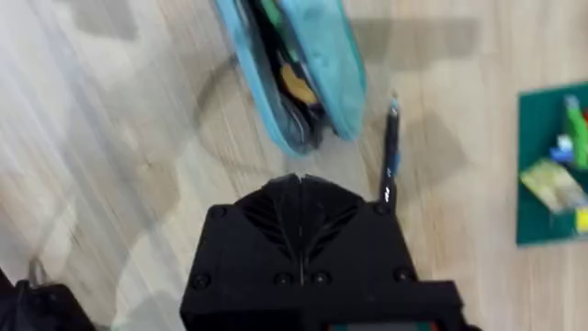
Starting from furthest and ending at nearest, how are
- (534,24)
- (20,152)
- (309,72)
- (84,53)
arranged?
(20,152)
(84,53)
(534,24)
(309,72)

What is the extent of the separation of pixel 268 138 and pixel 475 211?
0.729 feet

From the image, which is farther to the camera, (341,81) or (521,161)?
(521,161)

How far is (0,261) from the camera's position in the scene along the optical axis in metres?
0.401

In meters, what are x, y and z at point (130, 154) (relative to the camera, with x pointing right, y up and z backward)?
(-0.170, 0.006, -0.340)

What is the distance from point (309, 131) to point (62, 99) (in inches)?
9.55

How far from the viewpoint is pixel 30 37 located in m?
0.303

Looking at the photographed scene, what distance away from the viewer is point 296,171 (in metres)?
0.336

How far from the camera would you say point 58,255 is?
1.290 feet

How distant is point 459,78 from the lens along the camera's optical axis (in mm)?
297

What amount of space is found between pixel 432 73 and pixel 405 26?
0.155 ft

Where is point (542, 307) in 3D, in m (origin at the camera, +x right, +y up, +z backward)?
(0.276, -0.166, -0.380)

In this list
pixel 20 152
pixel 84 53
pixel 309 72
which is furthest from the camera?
pixel 20 152

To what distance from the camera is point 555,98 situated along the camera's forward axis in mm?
297

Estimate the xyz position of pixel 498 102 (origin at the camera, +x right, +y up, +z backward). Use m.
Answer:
(0.180, 0.052, -0.302)

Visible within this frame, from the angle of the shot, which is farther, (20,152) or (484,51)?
(20,152)

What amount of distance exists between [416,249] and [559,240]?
0.145m

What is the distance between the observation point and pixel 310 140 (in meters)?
0.277

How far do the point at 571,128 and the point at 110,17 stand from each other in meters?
0.407

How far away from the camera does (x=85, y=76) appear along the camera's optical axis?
0.314 metres

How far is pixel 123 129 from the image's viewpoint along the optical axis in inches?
13.02

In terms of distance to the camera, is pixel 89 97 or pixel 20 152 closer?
pixel 89 97

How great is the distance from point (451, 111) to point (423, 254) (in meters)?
0.157
